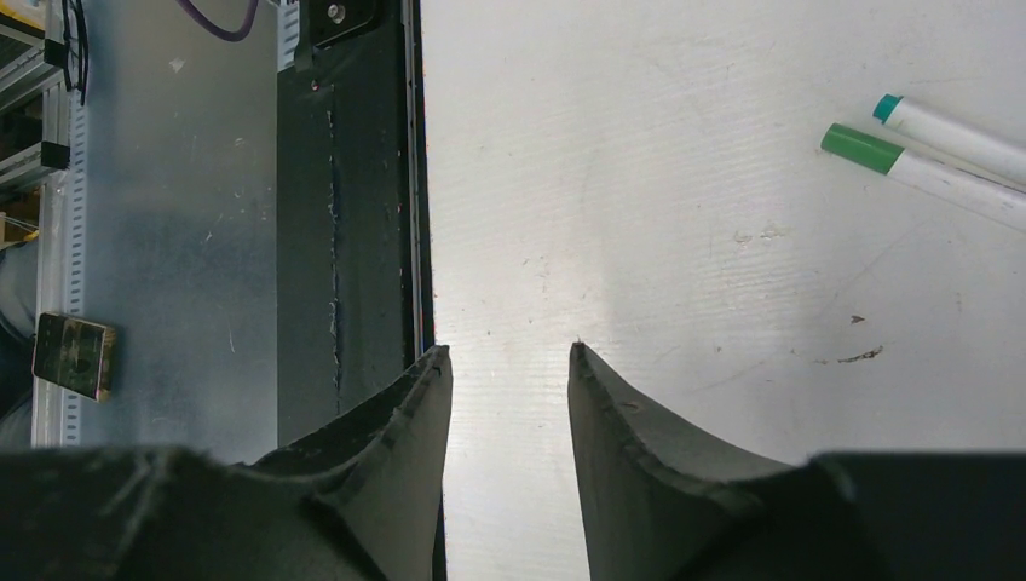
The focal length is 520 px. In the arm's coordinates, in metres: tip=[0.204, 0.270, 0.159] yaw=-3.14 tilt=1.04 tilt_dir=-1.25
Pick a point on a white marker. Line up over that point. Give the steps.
White marker: at (992, 151)
Where the gripper would land: (643, 348)
Error right in the image ≈ 0.144 m
Error up in the image ≈ 0.079 m
Image right, in the arm's axes = (cos(yaw), sin(yaw)) = (cos(-3.14), sin(-3.14)) = (-1.000, -0.002)
Image up, in the arm's axes = (-sin(yaw), cos(yaw)) = (0.002, -1.000)
Move = error right · image right + error up · image up = 0.144 · (-1.000, -0.002) + 0.079 · (0.002, -1.000) = (-0.144, -0.079) m
New position = tip + move = (0.204, 0.270) + (-0.144, -0.079) = (0.060, 0.191) m
Distance to move = √((-0.144)² + (-0.079)²) = 0.164 m
Lined up before the move (within 0.02 m)? 0.164 ≥ 0.02, so no
